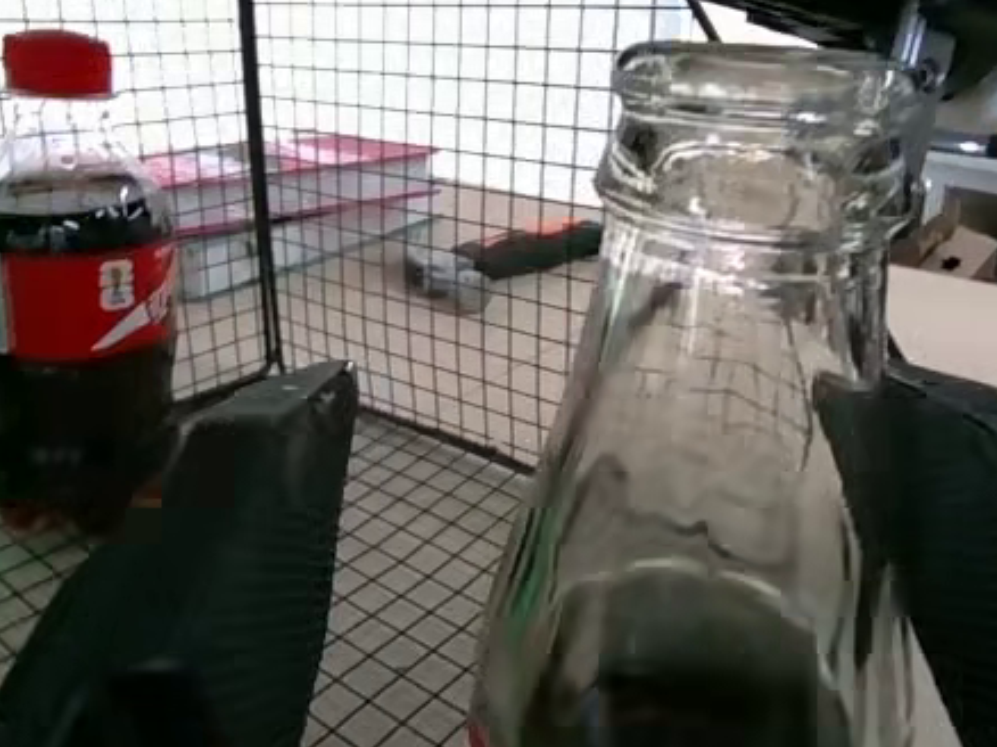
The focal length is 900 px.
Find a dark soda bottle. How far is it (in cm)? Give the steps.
Position in the image: (67, 251)
Edges: (67, 33), (67, 520)
Size in pixels = 520 - 33 = 487 px
Actual size: about 15.7 cm
Depth = focal length * actual size / size in pixels = 900 * 15.7 / 487 = 29.0 cm
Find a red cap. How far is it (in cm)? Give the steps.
Position in the image: (48, 62)
Edges: (56, 30), (56, 96)
Size in pixels = 96 - 30 = 66 px
Actual size: about 1.9 cm
Depth = focal length * actual size / size in pixels = 900 * 1.9 / 66 = 25.9 cm
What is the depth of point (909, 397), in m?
0.09
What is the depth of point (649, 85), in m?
0.09
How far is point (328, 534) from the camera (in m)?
0.09
